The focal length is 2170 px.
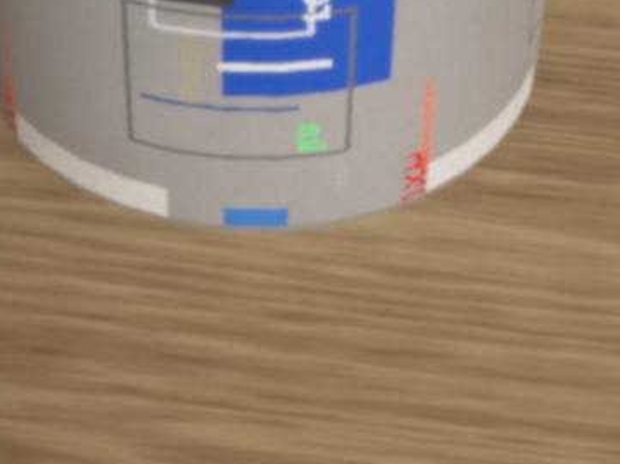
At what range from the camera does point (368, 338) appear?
259 mm

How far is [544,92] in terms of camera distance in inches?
11.52

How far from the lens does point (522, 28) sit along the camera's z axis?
26.9cm

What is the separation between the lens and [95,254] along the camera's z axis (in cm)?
26.9

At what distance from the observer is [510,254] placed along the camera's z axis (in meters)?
0.270

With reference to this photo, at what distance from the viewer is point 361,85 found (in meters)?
0.253

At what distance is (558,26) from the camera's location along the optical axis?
303 mm

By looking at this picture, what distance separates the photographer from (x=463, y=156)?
27.2 cm
